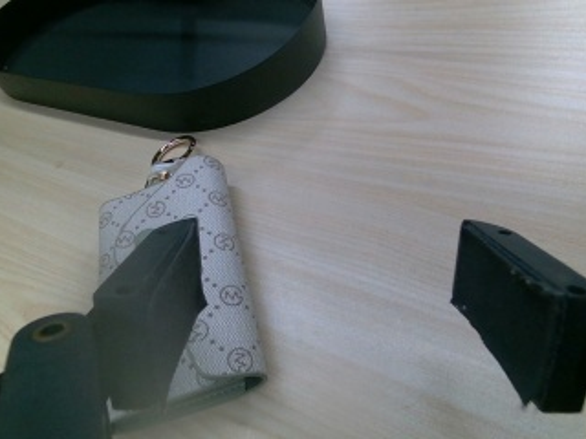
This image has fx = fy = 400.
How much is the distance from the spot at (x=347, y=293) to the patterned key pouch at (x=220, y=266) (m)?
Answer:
0.05 m
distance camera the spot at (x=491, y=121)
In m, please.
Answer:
0.20 m
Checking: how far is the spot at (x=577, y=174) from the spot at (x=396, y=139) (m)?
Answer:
0.08 m
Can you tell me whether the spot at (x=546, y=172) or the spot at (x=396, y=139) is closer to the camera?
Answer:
The spot at (x=546, y=172)
